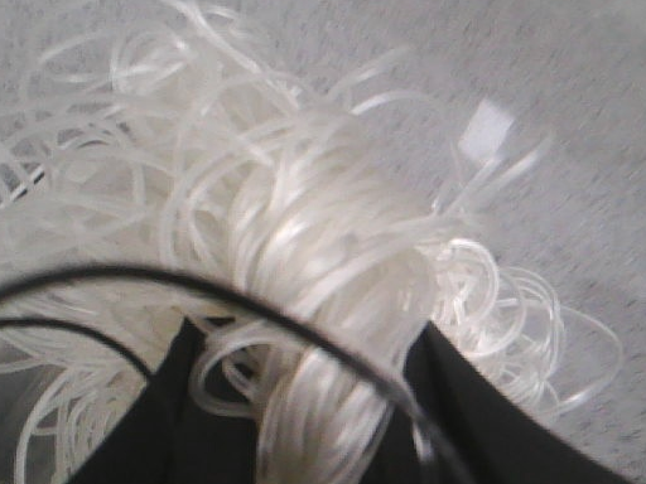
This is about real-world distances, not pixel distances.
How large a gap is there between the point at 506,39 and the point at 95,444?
321 mm

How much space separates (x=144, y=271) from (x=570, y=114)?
31.6cm

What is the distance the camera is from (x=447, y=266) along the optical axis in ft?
0.463

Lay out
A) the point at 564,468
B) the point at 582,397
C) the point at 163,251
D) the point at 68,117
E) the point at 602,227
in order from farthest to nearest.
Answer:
the point at 602,227
the point at 582,397
the point at 68,117
the point at 163,251
the point at 564,468

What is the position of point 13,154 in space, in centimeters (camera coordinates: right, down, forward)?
(-12.2, -3.5, 24.3)

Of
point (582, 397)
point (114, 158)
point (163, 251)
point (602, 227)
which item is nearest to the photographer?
point (163, 251)

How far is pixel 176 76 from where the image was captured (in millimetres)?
150

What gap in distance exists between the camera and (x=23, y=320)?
0.609 feet

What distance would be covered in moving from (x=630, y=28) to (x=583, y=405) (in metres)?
0.262

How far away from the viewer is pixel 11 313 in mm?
187

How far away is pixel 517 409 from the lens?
0.085 m

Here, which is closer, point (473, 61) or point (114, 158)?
point (114, 158)

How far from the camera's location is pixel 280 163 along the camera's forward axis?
116 mm

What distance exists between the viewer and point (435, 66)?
0.350 meters

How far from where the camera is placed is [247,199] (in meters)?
0.113

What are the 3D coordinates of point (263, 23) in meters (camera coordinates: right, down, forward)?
(-0.032, -0.115, 0.322)

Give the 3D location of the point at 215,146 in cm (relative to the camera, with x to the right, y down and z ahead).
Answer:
(-2.2, -1.9, 12.4)

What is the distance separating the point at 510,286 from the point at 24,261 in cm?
22.1

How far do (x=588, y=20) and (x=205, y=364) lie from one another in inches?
15.78

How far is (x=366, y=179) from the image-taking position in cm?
11.8

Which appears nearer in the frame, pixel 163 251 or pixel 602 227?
pixel 163 251

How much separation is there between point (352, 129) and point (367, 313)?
0.727 ft

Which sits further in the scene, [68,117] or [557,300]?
[557,300]
